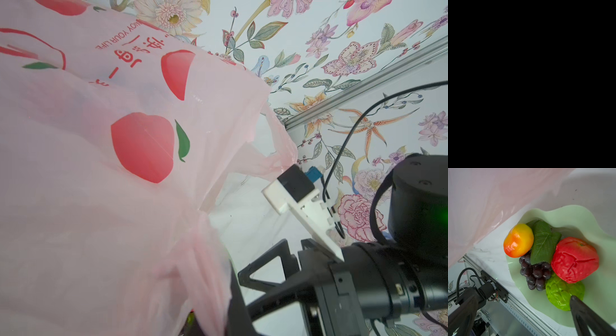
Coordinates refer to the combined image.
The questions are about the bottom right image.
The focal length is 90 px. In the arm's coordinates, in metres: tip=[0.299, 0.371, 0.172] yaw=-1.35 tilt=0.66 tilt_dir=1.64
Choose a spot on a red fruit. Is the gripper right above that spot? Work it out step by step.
Red fruit: at (575, 259)
Going straight down, the gripper lands at: (554, 260)
Offset right in the image ≈ 0.030 m
Offset up in the image ≈ 0.014 m
Image right, in the arm's axes = (cos(yaw), sin(yaw)) = (cos(-1.35), sin(-1.35)) = (0.219, -0.976)
Image up, in the arm's axes = (-sin(yaw), cos(yaw)) = (0.976, 0.219)
Move = offset right × image right + offset up × image up = 0.030 × (0.219, -0.976) + 0.014 × (0.976, 0.219) = (0.020, -0.026) m
Target = tip + move = (0.299, 0.371) + (0.020, -0.026) = (0.319, 0.345) m
Distance to move = √(0.020² + (-0.026)²) = 0.033 m
Lined up (within 0.02 m)? 0.033 ≥ 0.02, so no
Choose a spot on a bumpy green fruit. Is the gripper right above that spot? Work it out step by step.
Bumpy green fruit: at (559, 292)
Going straight down, the gripper lands at: (554, 260)
Offset right in the image ≈ 0.017 m
Offset up in the image ≈ -0.050 m
Image right, in the arm's axes = (cos(yaw), sin(yaw)) = (cos(-1.35), sin(-1.35)) = (0.219, -0.976)
Image up, in the arm's axes = (-sin(yaw), cos(yaw)) = (0.976, 0.219)
Move = offset right × image right + offset up × image up = 0.017 × (0.219, -0.976) + (-0.050) × (0.976, 0.219) = (-0.045, -0.028) m
Target = tip + move = (0.299, 0.371) + (-0.045, -0.028) = (0.254, 0.343) m
Distance to move = √((-0.045)² + (-0.028)²) = 0.053 m
Lined up (within 0.02 m)? 0.053 ≥ 0.02, so no
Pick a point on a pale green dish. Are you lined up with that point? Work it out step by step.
Pale green dish: at (610, 269)
Going straight down, the gripper lands at: (554, 260)
Offset right in the image ≈ 0.075 m
Offset up in the image ≈ 0.003 m
Image right, in the arm's axes = (cos(yaw), sin(yaw)) = (cos(-1.35), sin(-1.35)) = (0.219, -0.976)
Image up, in the arm's axes = (-sin(yaw), cos(yaw)) = (0.976, 0.219)
Move = offset right × image right + offset up × image up = 0.075 × (0.219, -0.976) + 0.003 × (0.976, 0.219) = (0.019, -0.073) m
Target = tip + move = (0.299, 0.371) + (0.019, -0.073) = (0.318, 0.298) m
Distance to move = √(0.019² + (-0.073)²) = 0.075 m
Lined up (within 0.02 m)? 0.075 ≥ 0.02, so no
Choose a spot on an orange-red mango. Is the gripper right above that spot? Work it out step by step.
Orange-red mango: at (518, 240)
Going straight down, the gripper lands at: (554, 260)
Offset right in the image ≈ -0.055 m
Offset up in the image ≈ 0.034 m
Image right, in the arm's axes = (cos(yaw), sin(yaw)) = (cos(-1.35), sin(-1.35)) = (0.219, -0.976)
Image up, in the arm's axes = (-sin(yaw), cos(yaw)) = (0.976, 0.219)
Move = offset right × image right + offset up × image up = -0.055 × (0.219, -0.976) + 0.034 × (0.976, 0.219) = (0.021, 0.061) m
Target = tip + move = (0.299, 0.371) + (0.021, 0.061) = (0.320, 0.432) m
Distance to move = √(0.021² + 0.061²) = 0.065 m
Lined up (within 0.02 m)? 0.065 ≥ 0.02, so no
